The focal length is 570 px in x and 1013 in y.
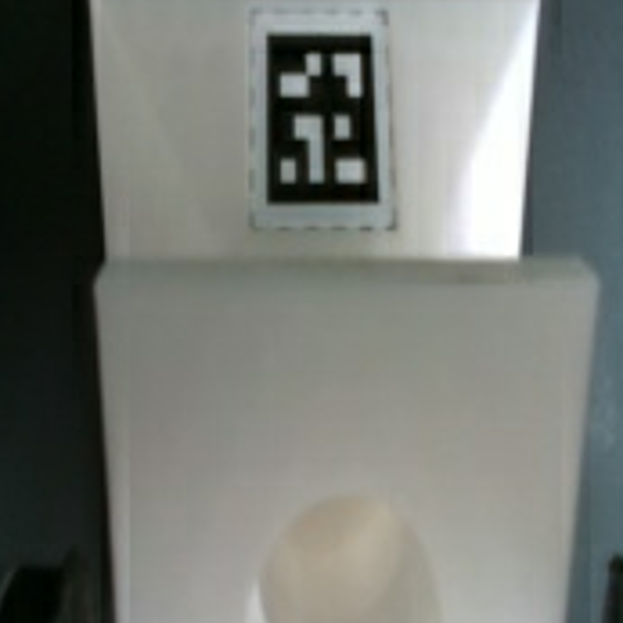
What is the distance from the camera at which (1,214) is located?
0.123 m

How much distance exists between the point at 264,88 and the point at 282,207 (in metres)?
0.013

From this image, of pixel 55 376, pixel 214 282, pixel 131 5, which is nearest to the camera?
pixel 214 282

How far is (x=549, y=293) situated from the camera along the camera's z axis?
64 millimetres

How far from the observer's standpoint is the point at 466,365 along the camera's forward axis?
65 mm

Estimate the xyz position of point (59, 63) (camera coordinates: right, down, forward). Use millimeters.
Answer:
(-52, -29, 118)

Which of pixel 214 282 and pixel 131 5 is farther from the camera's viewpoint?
pixel 131 5

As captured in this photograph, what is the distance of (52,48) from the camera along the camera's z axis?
0.117 m

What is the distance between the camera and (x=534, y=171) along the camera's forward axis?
0.419 feet

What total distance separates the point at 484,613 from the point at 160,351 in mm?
43

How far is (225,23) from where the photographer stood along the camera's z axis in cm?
10.7

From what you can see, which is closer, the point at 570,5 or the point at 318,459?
the point at 318,459

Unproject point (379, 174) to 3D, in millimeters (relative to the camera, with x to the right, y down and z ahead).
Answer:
(13, -15, 110)

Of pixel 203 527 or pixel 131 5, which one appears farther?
pixel 131 5

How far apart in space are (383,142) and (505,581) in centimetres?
5.5

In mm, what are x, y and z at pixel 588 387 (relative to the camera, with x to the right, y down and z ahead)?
(67, 10, 138)

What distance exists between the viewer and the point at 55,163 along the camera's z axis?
12.2 centimetres

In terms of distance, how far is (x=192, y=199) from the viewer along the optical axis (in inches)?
4.32

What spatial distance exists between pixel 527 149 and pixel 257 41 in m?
0.062

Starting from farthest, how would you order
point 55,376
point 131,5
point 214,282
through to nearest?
point 55,376, point 131,5, point 214,282

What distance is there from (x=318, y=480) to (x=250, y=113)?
54mm

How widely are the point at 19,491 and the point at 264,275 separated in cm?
9.9

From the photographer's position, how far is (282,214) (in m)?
0.110
